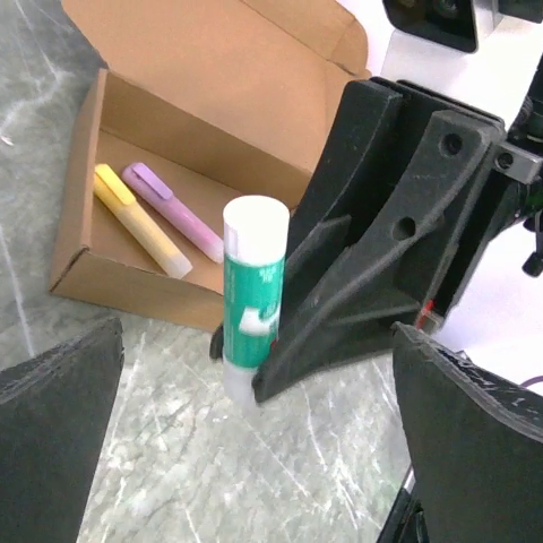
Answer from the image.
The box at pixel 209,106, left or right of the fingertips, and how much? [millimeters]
61 mm to the left.
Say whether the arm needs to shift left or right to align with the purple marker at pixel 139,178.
Left.
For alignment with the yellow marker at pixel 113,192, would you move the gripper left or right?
Left.
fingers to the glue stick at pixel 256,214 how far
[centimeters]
Approximately 3.6 cm.
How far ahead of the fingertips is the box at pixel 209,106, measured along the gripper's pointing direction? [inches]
Approximately 13.2 in.
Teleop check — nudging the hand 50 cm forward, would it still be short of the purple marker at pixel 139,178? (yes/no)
No.
